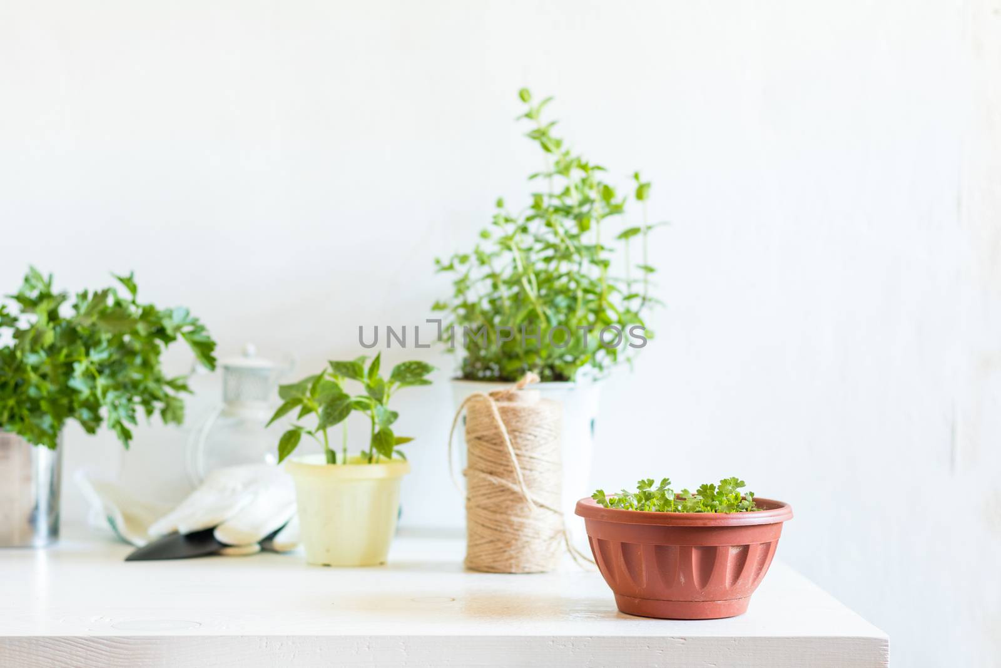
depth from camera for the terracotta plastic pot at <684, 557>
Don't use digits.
three feet
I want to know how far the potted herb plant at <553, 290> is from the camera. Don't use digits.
four feet
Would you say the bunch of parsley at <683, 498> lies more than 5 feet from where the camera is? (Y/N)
N
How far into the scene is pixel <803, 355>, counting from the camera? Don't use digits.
five feet
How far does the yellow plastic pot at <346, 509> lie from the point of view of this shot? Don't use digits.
four feet
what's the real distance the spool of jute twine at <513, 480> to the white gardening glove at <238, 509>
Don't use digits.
one foot
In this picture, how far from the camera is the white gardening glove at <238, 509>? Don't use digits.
four feet
